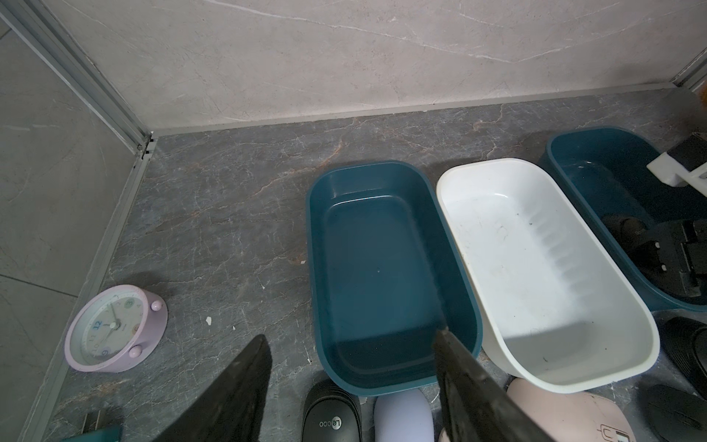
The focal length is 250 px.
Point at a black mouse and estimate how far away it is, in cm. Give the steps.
Position in the image: (331, 414)
Edge pixels: (303, 410), (359, 410)
Span in the image = 359 - 303 = 56 px
True span ≈ 5.5 cm
Depth = focal length · true span / span in the image = 250 · 5.5 / 56 = 24.6 cm
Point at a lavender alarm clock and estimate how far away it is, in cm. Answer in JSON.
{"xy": [111, 337], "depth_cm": 27.7}
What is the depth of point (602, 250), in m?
0.276
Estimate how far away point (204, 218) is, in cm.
38.0
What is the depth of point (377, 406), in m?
0.251
